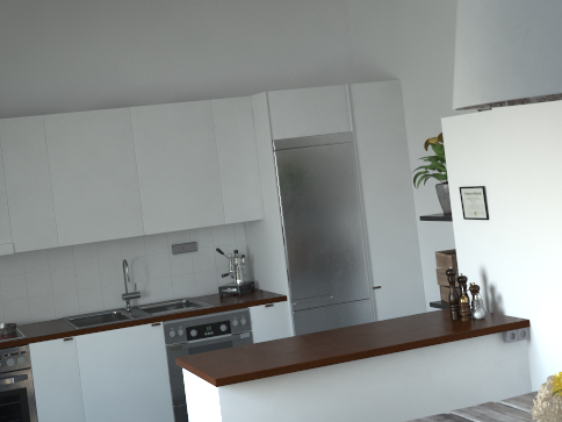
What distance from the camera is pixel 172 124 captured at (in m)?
7.30

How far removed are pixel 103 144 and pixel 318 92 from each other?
157 cm

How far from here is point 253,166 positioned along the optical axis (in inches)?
296

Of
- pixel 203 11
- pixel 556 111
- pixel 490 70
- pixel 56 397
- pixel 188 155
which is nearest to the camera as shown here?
pixel 490 70

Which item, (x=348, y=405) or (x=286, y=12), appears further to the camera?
(x=286, y=12)

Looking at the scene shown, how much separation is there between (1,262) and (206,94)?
1.96 meters

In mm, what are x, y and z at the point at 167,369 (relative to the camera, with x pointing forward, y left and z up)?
(7003, 766, -1066)

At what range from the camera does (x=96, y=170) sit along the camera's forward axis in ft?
23.3

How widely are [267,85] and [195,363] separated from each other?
340cm

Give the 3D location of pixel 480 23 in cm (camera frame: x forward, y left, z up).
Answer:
(282, -55, 51)

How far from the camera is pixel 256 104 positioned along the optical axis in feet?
24.3

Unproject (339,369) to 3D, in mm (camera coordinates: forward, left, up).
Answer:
(4955, -280, -754)

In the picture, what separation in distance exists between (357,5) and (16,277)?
132 inches

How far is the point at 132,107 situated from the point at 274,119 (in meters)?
1.00

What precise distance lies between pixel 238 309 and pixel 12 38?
99.6 inches

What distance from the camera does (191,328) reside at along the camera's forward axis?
278 inches

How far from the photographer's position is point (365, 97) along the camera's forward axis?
7.51 metres

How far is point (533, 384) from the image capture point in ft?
17.4

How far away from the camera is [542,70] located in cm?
267

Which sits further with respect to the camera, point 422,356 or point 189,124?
point 189,124

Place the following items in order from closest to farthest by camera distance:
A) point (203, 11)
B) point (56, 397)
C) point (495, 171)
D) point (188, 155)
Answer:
1. point (495, 171)
2. point (56, 397)
3. point (188, 155)
4. point (203, 11)

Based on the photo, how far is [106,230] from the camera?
714cm
